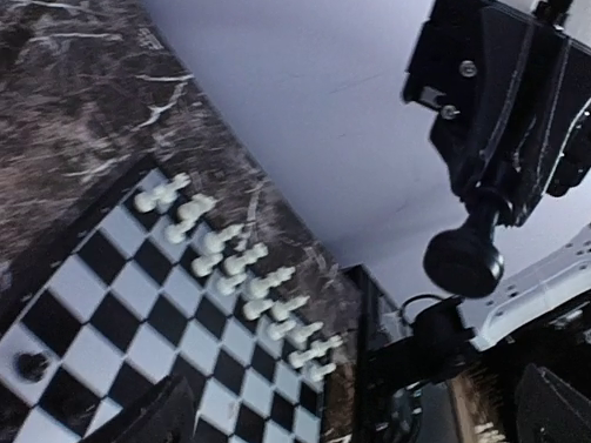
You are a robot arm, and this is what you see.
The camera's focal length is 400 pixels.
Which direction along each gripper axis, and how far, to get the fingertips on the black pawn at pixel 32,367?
left by 16.1 centimeters; down by 5.5 centimeters; forward by 3.3 centimeters
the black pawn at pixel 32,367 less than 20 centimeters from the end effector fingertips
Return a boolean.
true
